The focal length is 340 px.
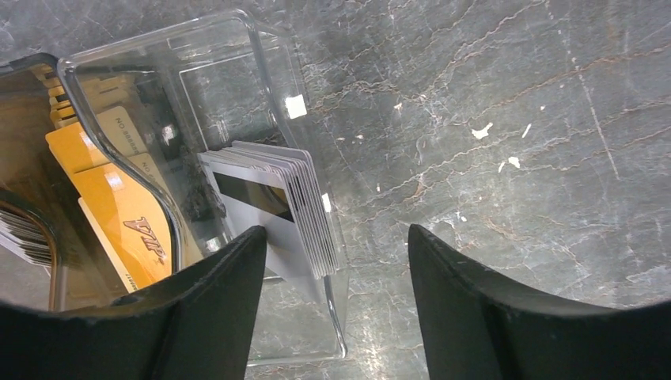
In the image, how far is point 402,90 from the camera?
0.585ft

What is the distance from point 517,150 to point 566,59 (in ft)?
0.16

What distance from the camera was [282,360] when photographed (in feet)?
0.87

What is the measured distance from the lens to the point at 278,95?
187 mm

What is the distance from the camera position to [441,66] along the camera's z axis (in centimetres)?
17.1

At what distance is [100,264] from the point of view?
0.22 meters

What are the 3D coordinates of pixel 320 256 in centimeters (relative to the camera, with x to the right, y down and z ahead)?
(-0.9, 2.8, 14.6)

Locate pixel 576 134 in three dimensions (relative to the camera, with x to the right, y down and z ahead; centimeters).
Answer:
(12.2, -2.9, 17.5)

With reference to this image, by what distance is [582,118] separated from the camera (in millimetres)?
172

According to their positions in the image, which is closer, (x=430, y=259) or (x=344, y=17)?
(x=430, y=259)

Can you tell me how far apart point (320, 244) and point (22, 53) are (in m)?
0.21

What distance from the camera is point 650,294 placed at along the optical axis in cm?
20.5

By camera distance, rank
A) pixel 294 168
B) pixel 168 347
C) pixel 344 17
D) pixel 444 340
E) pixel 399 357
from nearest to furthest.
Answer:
pixel 168 347 → pixel 444 340 → pixel 294 168 → pixel 344 17 → pixel 399 357

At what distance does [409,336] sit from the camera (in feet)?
0.79

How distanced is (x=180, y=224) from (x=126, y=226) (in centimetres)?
5.1

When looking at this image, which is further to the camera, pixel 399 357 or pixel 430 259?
pixel 399 357

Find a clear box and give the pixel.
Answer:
(238, 71)

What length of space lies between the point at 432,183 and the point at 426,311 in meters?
0.09
